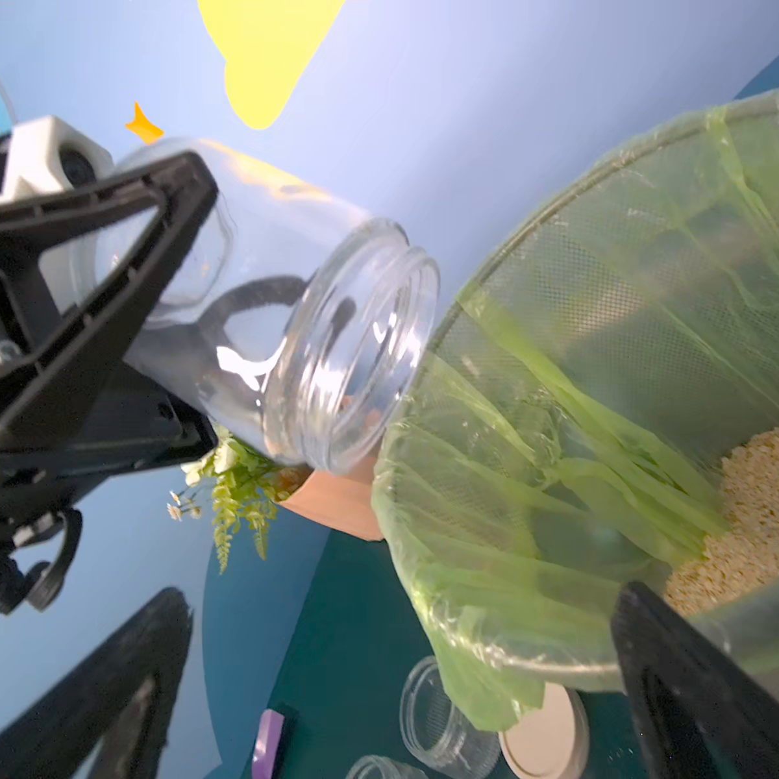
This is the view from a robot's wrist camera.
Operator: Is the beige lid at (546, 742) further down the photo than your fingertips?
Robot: yes
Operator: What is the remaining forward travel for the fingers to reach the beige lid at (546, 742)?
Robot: ~13.2 cm
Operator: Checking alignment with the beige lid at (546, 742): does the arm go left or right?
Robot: right
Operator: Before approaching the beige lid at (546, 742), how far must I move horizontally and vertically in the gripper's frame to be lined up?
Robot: right 12.9 cm, then down 33.5 cm
